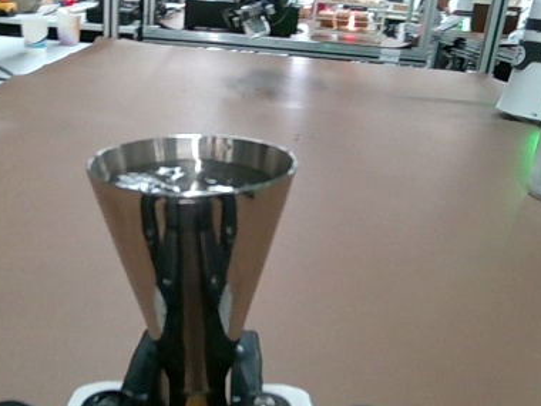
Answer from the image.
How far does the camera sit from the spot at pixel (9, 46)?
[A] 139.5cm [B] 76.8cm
[A]
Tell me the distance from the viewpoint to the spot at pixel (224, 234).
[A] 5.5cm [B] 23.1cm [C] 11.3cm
[C]
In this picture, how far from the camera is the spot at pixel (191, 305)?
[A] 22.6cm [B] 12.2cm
[B]
